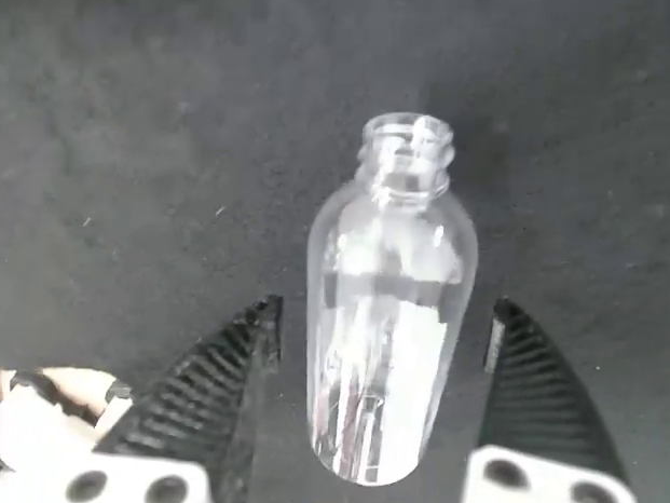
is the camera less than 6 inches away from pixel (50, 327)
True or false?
False

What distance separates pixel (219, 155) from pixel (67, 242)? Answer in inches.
3.0

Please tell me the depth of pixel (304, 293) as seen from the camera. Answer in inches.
6.6

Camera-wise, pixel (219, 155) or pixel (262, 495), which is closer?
pixel (219, 155)

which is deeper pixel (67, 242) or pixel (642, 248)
pixel (67, 242)

